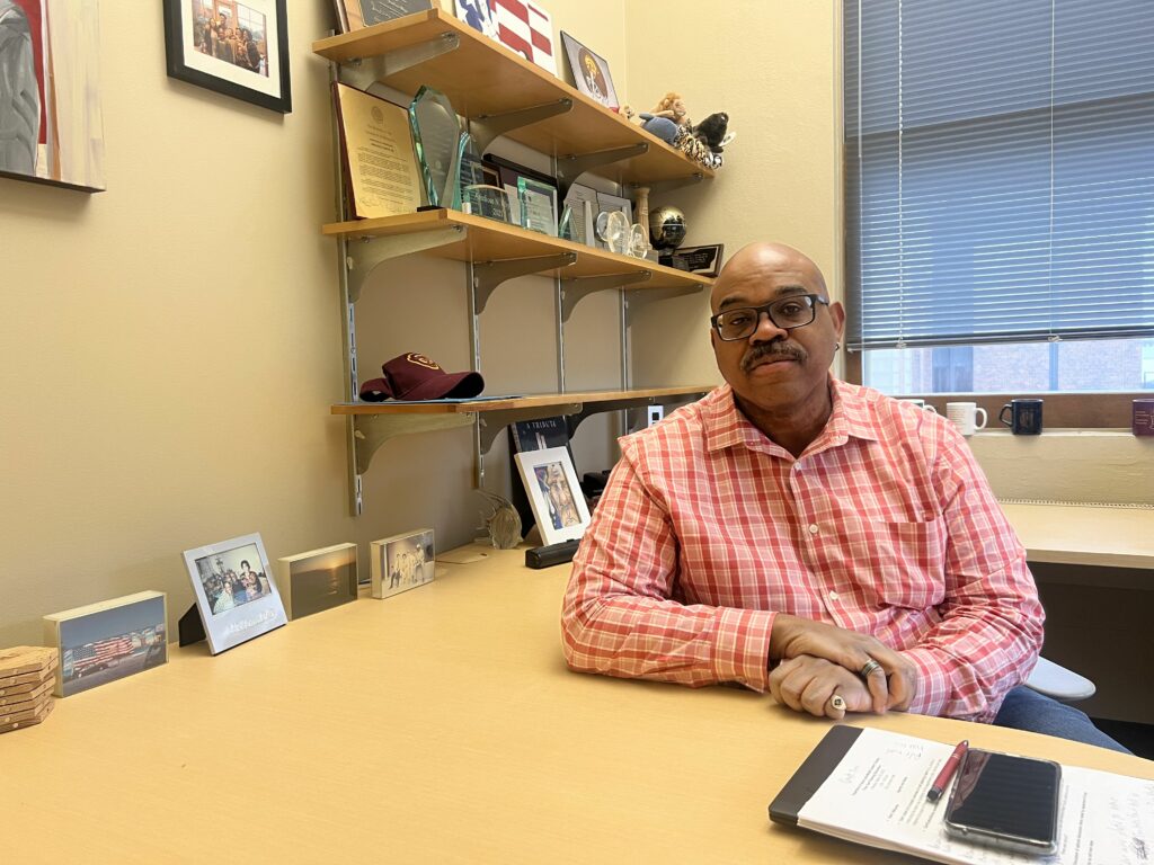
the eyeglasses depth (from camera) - 1.6 metres.
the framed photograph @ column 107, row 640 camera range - 1.4 metres.
